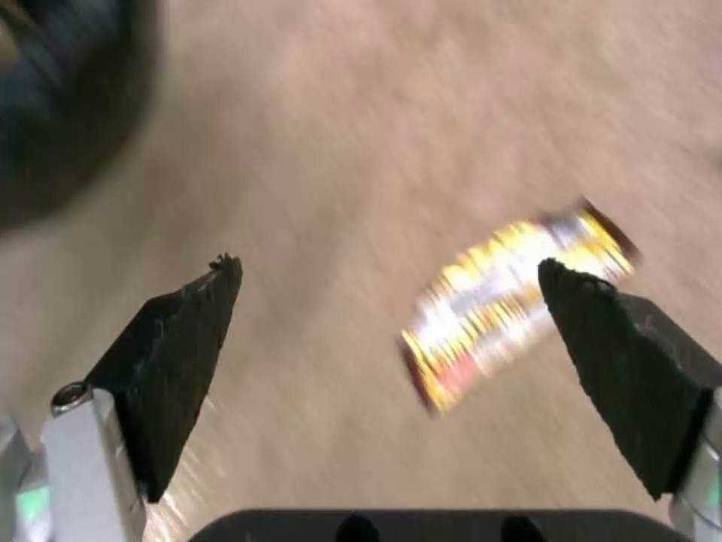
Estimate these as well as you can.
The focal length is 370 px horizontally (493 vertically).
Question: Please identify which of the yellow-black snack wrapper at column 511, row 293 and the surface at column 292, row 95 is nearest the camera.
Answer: yellow-black snack wrapper at column 511, row 293

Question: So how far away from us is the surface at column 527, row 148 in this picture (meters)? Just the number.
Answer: 0.373

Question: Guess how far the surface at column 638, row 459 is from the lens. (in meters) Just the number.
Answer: 0.085

